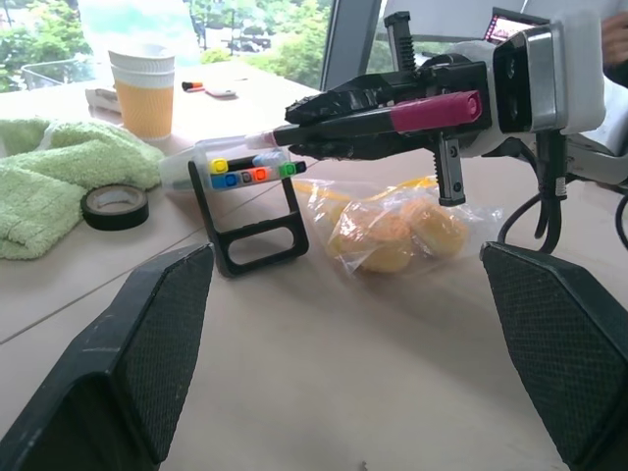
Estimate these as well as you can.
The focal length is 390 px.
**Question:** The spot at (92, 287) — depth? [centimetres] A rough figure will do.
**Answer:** The camera is 26 centimetres from the spot at (92, 287).

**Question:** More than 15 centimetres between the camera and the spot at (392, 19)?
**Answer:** yes

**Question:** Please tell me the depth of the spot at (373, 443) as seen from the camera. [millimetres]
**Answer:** Estimated at 203 millimetres.

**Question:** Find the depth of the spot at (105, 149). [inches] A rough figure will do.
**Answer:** Looks like 13 inches.

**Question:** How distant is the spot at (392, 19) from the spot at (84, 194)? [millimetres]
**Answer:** I'd say 271 millimetres.

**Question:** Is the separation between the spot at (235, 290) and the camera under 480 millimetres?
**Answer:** yes

